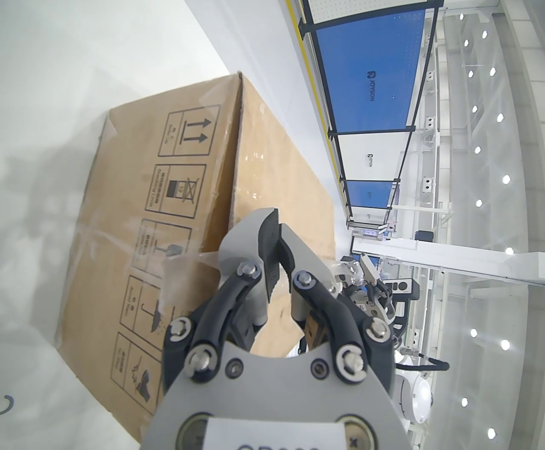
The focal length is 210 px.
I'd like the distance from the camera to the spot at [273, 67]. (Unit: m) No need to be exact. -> Approximately 1.54 m.
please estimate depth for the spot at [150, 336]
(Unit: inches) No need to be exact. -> Estimated at 5 in.
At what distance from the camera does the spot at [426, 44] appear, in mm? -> The depth is 1683 mm.
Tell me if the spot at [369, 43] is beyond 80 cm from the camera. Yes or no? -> Yes.
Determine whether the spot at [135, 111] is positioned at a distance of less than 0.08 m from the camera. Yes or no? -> No.
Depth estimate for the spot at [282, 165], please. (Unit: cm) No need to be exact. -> Estimated at 17 cm.
